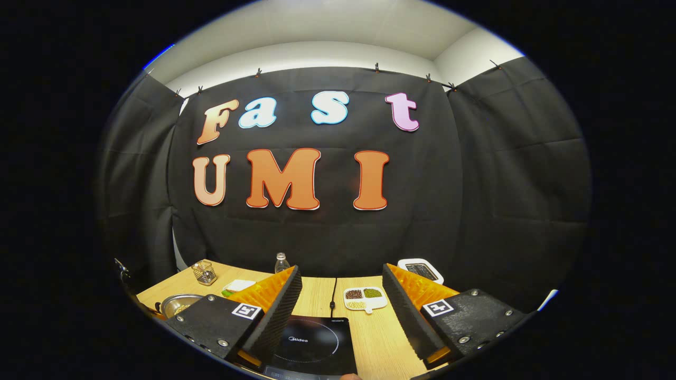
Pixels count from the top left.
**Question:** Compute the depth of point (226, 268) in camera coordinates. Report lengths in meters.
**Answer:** About 0.656 meters from the camera.

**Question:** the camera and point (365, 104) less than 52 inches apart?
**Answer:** yes

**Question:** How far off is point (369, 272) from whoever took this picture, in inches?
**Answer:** About 30.9 inches from the camera.

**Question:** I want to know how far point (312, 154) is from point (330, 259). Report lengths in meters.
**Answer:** Around 0.572 meters, point to point.

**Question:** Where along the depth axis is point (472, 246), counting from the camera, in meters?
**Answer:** 0.682 meters from the camera.

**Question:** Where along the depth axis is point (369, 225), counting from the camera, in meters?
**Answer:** 0.775 meters.

